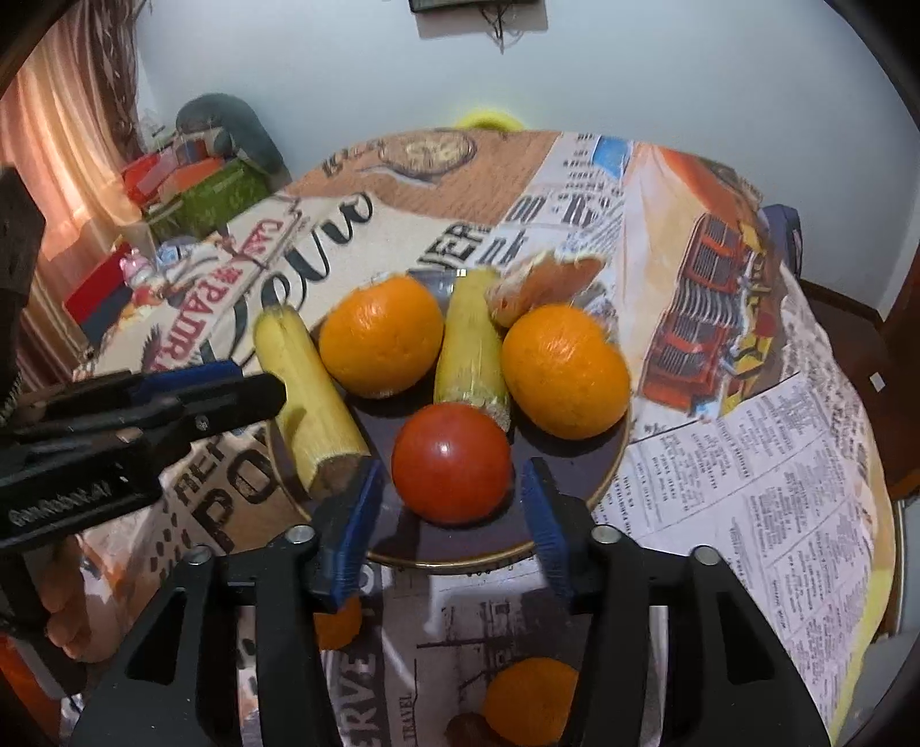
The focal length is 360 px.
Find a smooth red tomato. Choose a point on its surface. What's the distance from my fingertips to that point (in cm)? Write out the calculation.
Where the fingertips would meet: at (452, 479), depth ≈ 12.9 cm
Smooth red tomato: at (452, 455), depth ≈ 12.3 cm
Ahead = object depth - fingertip depth = 12.3 - 12.9 = -0.6 cm
Right of the fingertips ≈ 0.0 cm
Down from the fingertips ≈ -1.0 cm
Distance = sqrt(ahead^2 + right^2 + down^2) = sqrt((-0.6)^2 + 0.0^2 + (-1.0)^2) = 1.2 cm
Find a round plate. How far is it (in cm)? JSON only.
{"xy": [582, 468], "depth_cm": 14.9}
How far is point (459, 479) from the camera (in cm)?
12.2
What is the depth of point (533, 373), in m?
0.14
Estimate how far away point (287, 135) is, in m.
1.10
